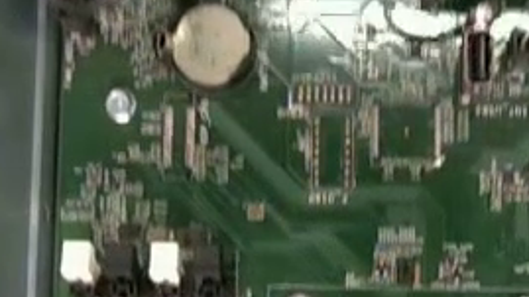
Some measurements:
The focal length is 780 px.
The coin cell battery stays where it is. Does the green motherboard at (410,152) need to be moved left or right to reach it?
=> Left.
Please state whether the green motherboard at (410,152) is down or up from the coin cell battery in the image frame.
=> Down.
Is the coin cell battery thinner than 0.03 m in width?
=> Yes.
